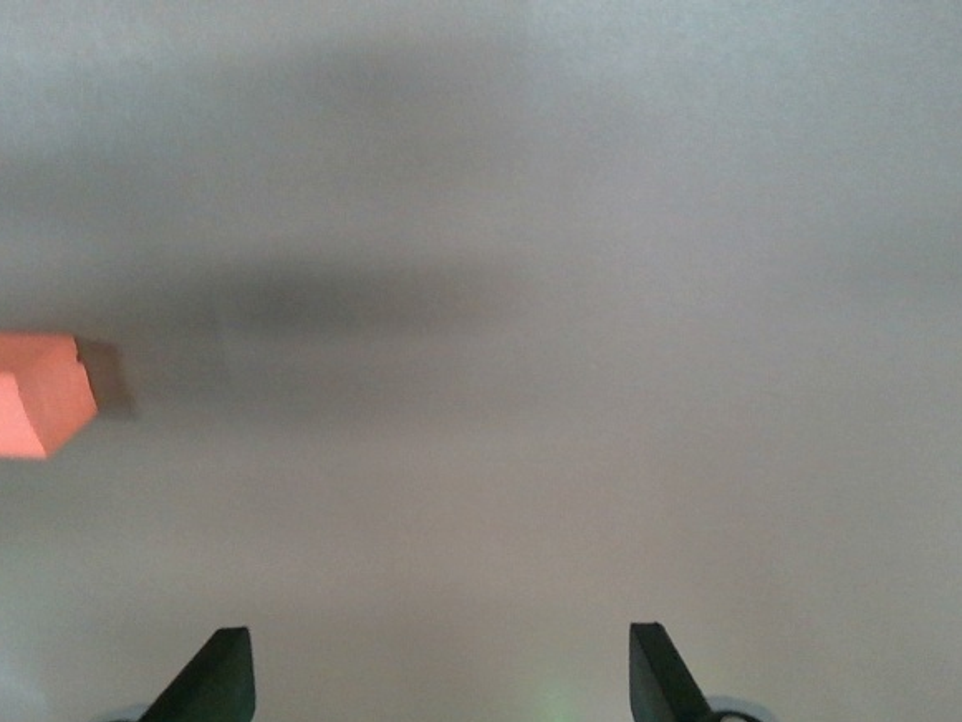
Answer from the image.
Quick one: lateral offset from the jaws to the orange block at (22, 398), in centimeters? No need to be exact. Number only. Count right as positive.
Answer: -28
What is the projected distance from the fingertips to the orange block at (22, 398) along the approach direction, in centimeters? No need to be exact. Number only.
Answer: 25
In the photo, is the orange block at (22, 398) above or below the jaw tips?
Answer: above
